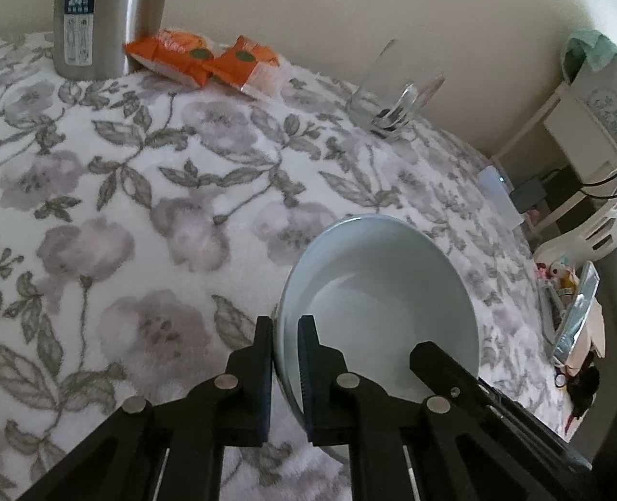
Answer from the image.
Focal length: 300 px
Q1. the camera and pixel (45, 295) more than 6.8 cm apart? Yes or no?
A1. yes

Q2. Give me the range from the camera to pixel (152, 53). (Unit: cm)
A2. Close to 21.1 cm.

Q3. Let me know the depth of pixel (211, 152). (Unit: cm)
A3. Looks like 22.3 cm.

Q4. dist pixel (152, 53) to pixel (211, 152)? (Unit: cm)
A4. roughly 13.4 cm

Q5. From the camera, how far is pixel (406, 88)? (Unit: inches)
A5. Somewhere near 10.3 in.

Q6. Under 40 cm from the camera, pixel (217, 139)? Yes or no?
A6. yes

